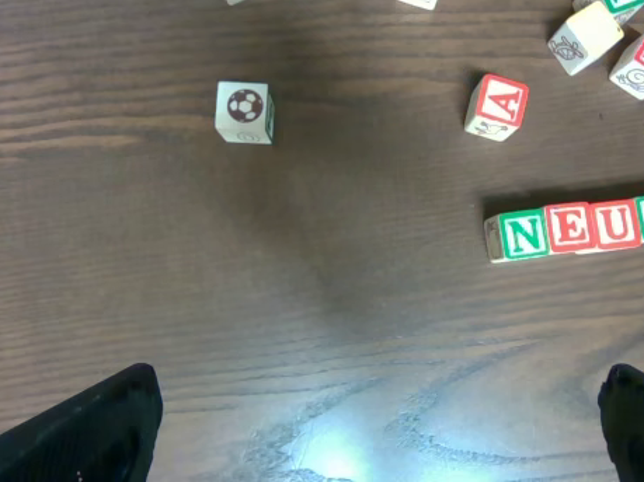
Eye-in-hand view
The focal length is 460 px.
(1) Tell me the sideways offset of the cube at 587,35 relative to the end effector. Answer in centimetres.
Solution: right 14 centimetres
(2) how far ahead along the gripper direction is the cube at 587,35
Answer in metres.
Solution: 0.25 metres
